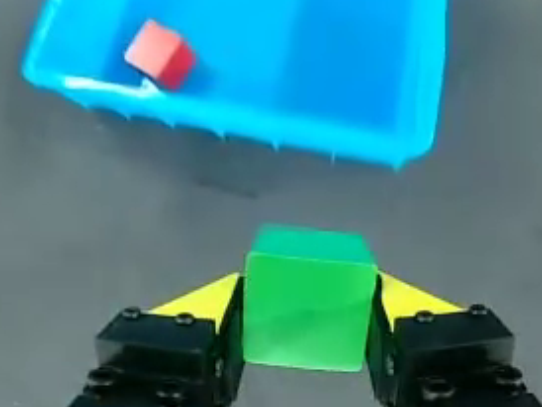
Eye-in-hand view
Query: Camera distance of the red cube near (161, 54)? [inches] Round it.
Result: I'd say 9 inches.
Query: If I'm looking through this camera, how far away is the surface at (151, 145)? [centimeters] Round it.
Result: Approximately 26 centimeters.
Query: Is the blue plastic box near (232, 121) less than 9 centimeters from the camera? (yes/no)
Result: no
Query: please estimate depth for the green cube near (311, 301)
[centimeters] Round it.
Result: It's about 10 centimeters away.
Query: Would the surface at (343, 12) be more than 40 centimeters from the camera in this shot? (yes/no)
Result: no
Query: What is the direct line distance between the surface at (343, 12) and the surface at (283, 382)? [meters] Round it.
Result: roughly 0.24 meters
